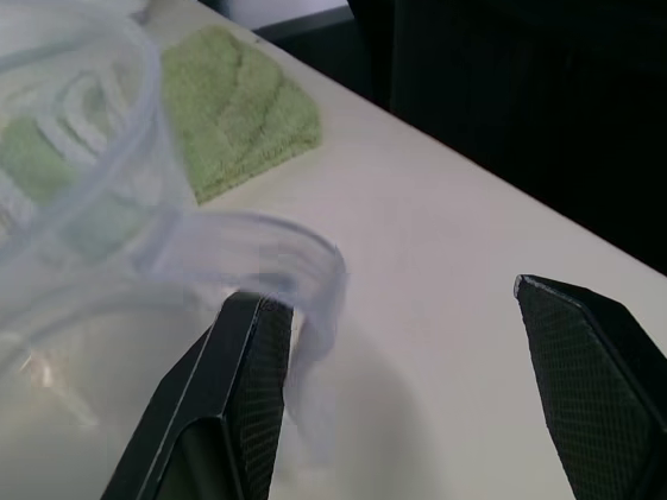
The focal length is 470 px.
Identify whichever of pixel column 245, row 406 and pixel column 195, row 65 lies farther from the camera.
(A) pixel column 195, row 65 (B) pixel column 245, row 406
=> A
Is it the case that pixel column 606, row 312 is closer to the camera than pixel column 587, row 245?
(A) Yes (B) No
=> A
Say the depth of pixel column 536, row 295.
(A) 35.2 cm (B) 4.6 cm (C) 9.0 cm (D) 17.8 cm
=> C
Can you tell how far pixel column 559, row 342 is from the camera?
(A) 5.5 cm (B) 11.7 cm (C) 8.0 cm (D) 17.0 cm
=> C
